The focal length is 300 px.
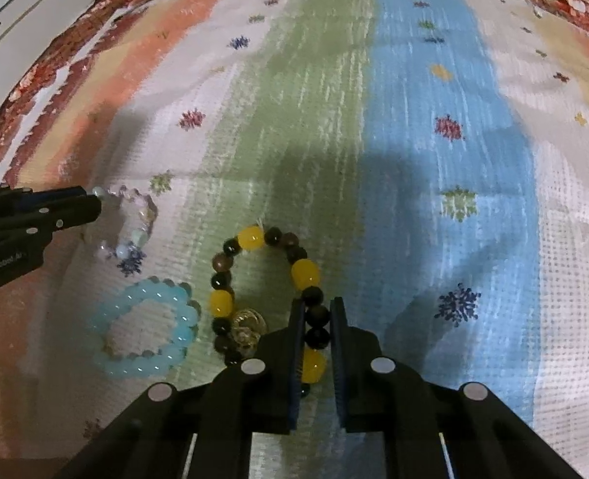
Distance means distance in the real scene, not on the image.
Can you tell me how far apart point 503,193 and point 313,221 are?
115mm

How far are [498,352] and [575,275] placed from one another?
0.074 meters

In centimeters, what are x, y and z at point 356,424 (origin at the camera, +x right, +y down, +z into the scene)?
(1.5, 4.9, 6.7)

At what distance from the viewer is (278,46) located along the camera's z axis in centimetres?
24.0

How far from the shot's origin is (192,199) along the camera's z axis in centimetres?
18.3

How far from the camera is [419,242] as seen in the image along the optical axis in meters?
0.147

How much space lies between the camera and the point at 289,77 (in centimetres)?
21.6

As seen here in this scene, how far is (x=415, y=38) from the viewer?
22.1cm

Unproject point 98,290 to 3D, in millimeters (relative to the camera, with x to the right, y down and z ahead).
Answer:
(-132, 34, 167)

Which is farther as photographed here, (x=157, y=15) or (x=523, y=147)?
(x=157, y=15)

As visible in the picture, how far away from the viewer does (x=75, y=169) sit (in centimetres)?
22.1

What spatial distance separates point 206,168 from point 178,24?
291 mm

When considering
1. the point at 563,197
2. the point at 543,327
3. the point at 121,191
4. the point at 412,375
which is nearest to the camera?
the point at 412,375

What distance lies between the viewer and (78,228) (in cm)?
19.1

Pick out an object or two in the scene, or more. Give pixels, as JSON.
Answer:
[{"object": "yellow-and-dark bracelet", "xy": [253, 238]}]

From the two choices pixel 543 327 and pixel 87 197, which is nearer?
pixel 543 327

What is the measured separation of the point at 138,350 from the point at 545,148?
11.79 inches

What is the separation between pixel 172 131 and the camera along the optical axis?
0.213 metres
